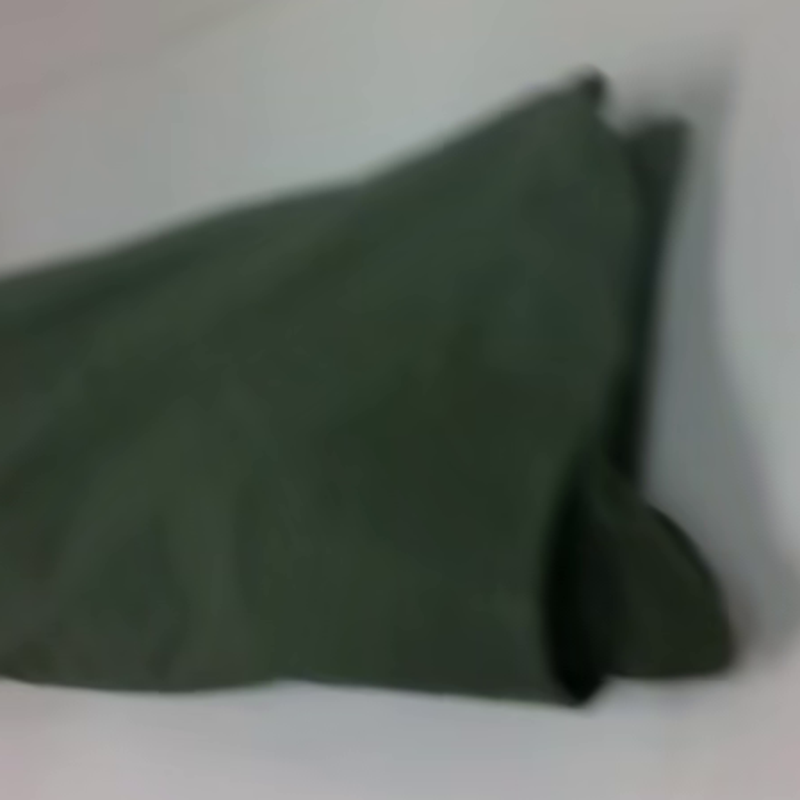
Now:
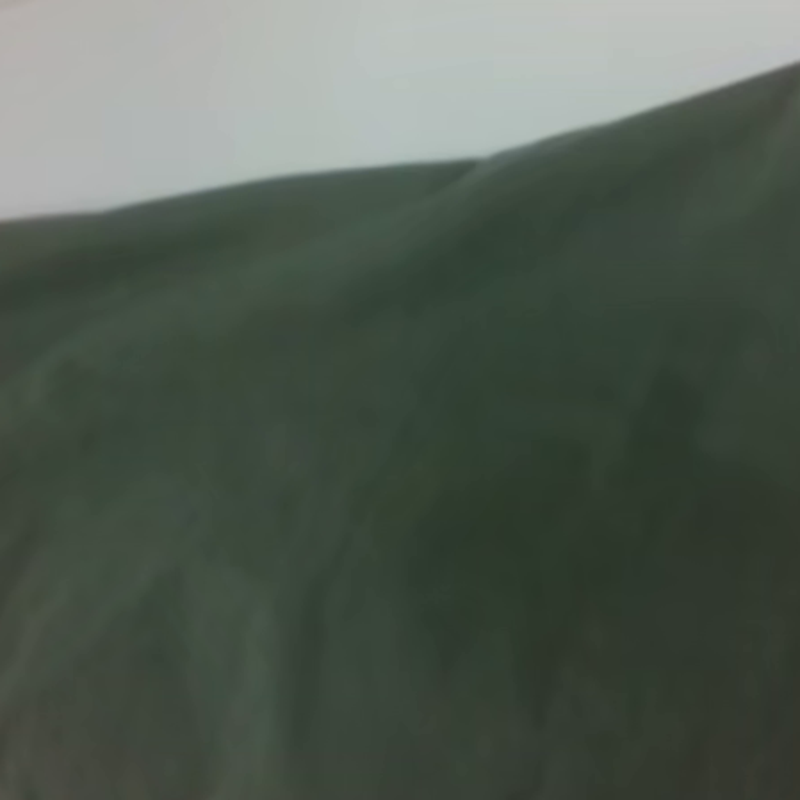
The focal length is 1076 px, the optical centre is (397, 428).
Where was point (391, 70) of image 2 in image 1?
[313, 122]
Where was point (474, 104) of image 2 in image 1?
[372, 141]
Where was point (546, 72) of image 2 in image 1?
[418, 112]
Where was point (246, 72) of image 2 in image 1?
[213, 136]
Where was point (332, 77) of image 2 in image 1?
[273, 133]
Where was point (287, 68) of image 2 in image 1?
[242, 129]
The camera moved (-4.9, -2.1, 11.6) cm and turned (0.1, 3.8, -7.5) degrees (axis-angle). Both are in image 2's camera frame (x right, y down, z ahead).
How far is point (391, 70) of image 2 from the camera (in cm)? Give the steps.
Same point in image 1: (313, 122)
Lens distortion: small
Without the rotation = (313, 122) rotated by (-0.1, -3.8, 7.5) degrees = (282, 109)
Disparity in x = 282 - 391 = -109 px
Pixels from centre = 282 - 397 = -115 px
Depth = (focal length * move right - pixels from centre * move ahead) / disparity = (1076 * (-4.9) - (-115) * 11.6) / (-109) = (-5272.4 - (-1334)) / (-109) = -3938.4 / (-109) = 36.1 cm
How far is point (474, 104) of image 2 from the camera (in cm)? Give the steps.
Same point in image 1: (372, 141)
Lens distortion: small
Without the rotation = (372, 141) rotated by (-0.1, -3.8, 7.5) degrees = (338, 137)
Disparity in x = 338 - 474 = -136 px
Pixels from centre = 338 - 397 = -59 px
Depth = (focal length * move right - pixels from centre * move ahead) / disparity = (1076 * (-4.9) - (-59) * 11.6) / (-136) = (-5272.4 - (-684.4)) / (-136) = -4588 / (-136) = 33.7 cm
